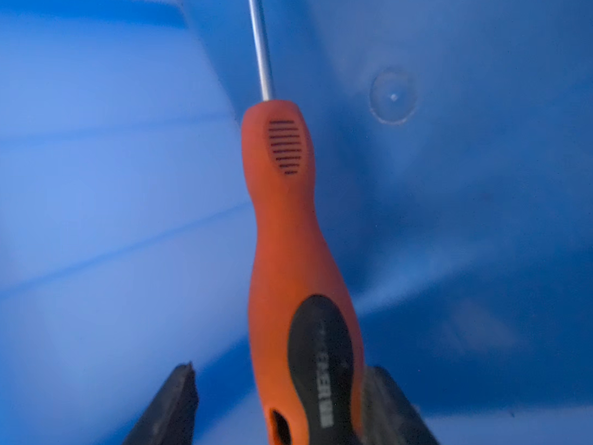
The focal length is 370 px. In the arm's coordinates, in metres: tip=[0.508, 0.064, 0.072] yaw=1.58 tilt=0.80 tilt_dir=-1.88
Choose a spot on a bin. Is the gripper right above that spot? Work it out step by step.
Bin: pixel (49, 128)
Spot straight below the gripper: (371, 295)
Error right in the image ≈ -0.074 m
Error up in the image ≈ 0.057 m
Image right, in the arm's axes = (cos(yaw), sin(yaw)) = (cos(1.58), sin(1.58)) = (-0.009, 1.000)
Image up, in the arm's axes = (-sin(yaw), cos(yaw)) = (-1.000, -0.009)
Move = error right * image right + error up * image up = -0.074 * (-0.009, 1.000) + 0.057 * (-1.000, -0.009) = (-0.056, -0.075) m
New position = tip + move = (0.508, 0.064) + (-0.056, -0.075) = (0.452, -0.011) m
Distance to move = sqrt((-0.056)^2 + (-0.075)^2) = 0.094 m
Lined up (within 0.02 m)? 0.094 >= 0.02, so no
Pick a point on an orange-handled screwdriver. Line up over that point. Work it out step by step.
Orange-handled screwdriver: pixel (290, 212)
Spot straight below the gripper: (371, 295)
Error right in the image ≈ -0.005 m
Error up in the image ≈ 0.039 m
Image right, in the arm's axes = (cos(yaw), sin(yaw)) = (cos(1.58), sin(1.58)) = (-0.009, 1.000)
Image up, in the arm's axes = (-sin(yaw), cos(yaw)) = (-1.000, -0.009)
Move = error right * image right + error up * image up = -0.005 * (-0.009, 1.000) + 0.039 * (-1.000, -0.009) = (-0.039, -0.005) m
New position = tip + move = (0.508, 0.064) + (-0.039, -0.005) = (0.469, 0.059) m
Distance to move = sqrt((-0.039)^2 + (-0.005)^2) = 0.039 m
Already lined up (within 0.02 m)? 0.039 >= 0.02, so no
